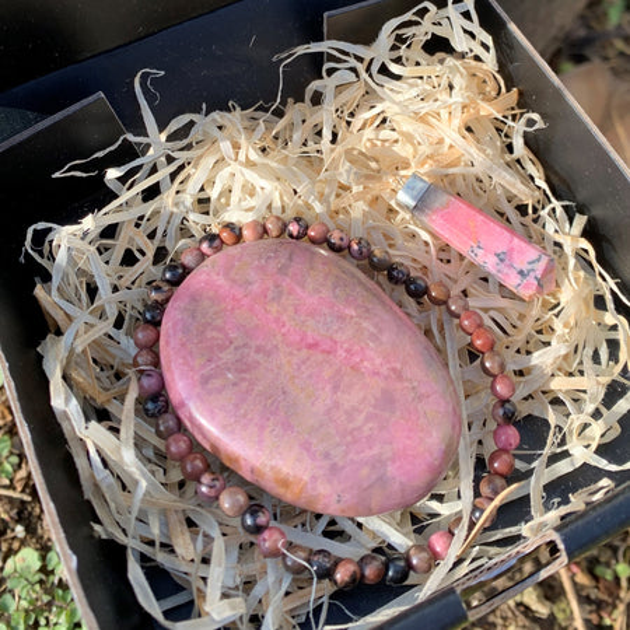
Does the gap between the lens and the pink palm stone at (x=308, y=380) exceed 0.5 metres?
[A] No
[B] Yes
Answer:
A
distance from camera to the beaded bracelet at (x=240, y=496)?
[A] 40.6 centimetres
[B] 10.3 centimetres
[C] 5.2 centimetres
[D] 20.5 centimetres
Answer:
D
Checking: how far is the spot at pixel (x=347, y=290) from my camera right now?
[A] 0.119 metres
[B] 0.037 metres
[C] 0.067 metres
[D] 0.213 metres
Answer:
D
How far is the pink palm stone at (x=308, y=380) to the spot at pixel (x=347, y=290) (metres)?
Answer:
0.018 metres.
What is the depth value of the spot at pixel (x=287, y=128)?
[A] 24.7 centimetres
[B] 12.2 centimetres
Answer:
A
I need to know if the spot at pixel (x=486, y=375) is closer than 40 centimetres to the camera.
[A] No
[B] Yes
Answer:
B
